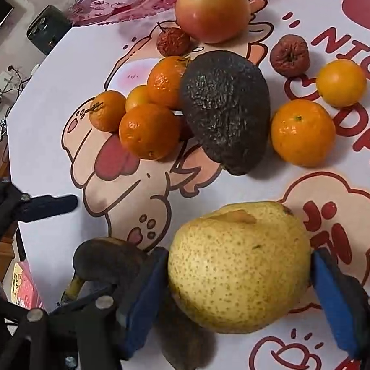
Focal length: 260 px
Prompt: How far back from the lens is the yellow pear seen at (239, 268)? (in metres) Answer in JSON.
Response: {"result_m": 0.089}

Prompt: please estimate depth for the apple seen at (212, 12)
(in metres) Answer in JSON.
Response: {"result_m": 0.170}

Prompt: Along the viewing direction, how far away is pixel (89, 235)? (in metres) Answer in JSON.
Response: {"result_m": 0.225}

